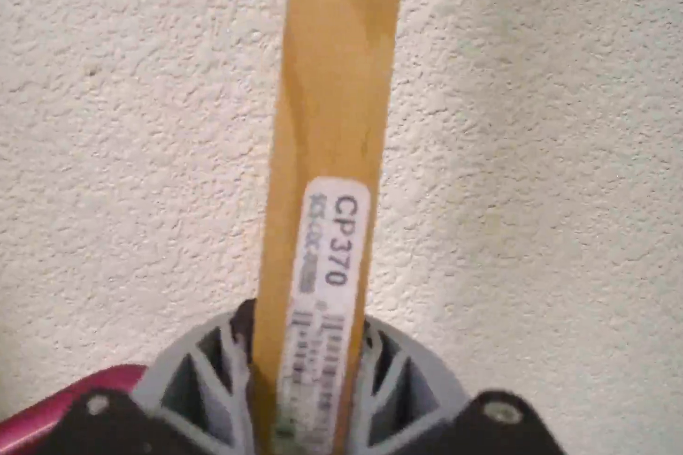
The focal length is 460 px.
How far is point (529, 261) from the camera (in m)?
0.18
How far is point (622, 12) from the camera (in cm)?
16.2
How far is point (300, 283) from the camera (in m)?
0.08
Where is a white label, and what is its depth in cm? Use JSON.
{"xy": [336, 206], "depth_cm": 8.0}
